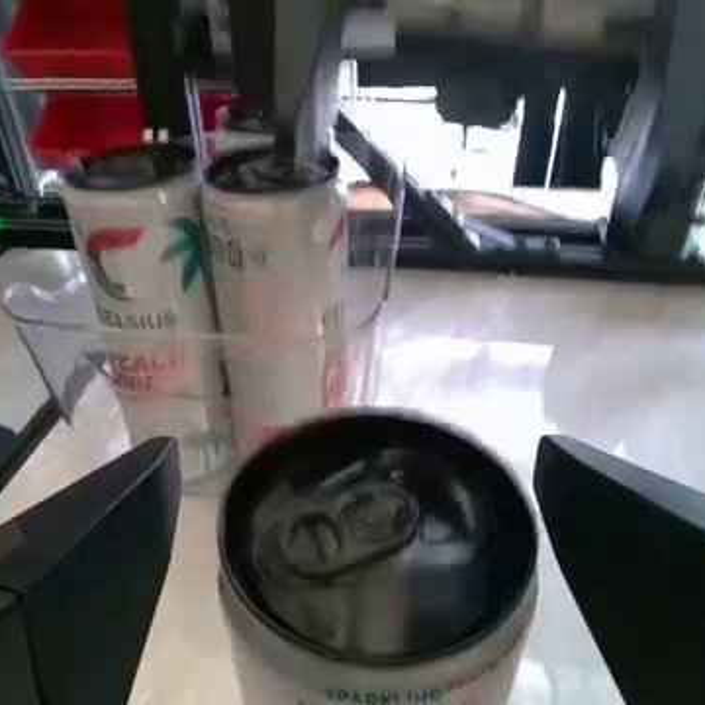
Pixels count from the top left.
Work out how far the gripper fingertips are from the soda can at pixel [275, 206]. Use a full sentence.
Distance from the claw tips to the soda can at pixel [275, 206] is estimated at 13.4 centimetres.
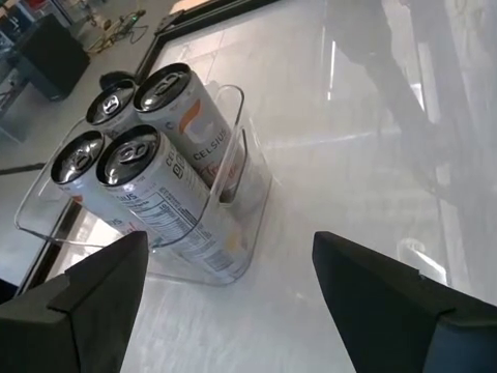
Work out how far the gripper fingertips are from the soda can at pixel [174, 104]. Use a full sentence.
Distance from the claw tips to the soda can at pixel [174, 104] is estimated at 16.0 centimetres.
